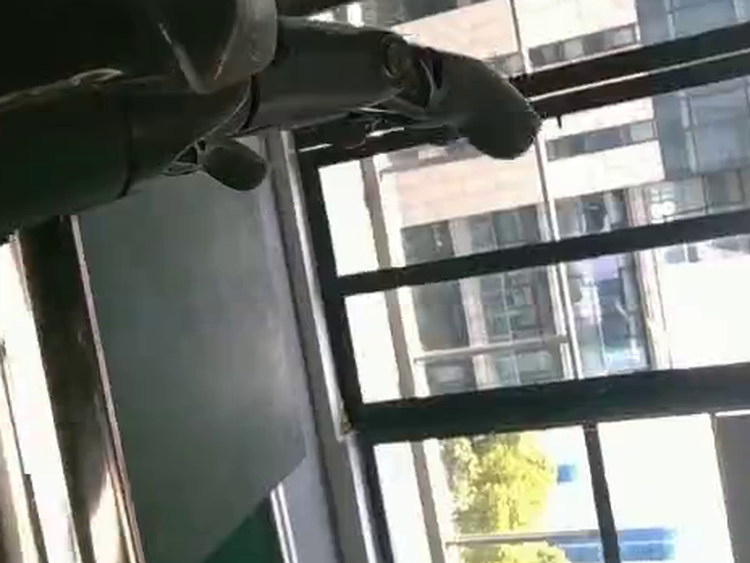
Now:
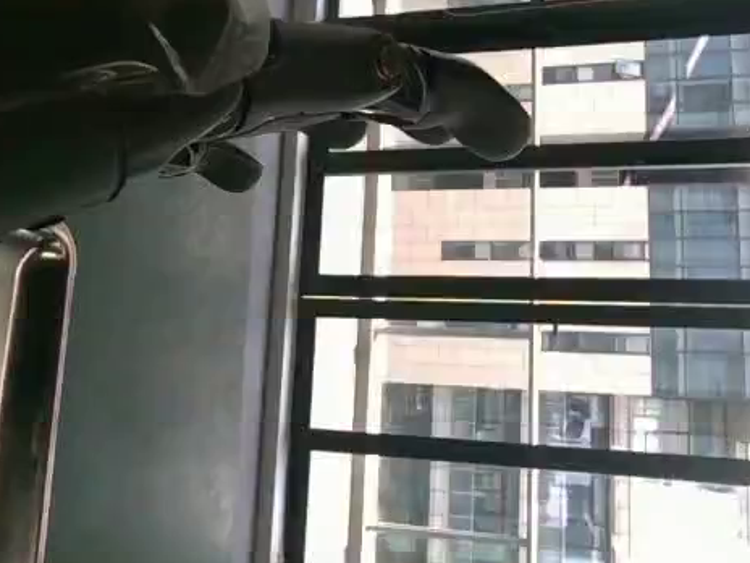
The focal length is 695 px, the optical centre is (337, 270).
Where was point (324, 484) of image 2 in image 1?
[364, 329]
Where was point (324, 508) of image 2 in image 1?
[369, 350]
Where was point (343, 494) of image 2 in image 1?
[385, 333]
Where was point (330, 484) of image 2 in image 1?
[370, 327]
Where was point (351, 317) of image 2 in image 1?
[352, 160]
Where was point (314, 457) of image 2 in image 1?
[348, 303]
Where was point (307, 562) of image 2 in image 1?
[366, 400]
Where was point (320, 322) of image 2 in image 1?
[324, 172]
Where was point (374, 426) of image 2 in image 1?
[399, 258]
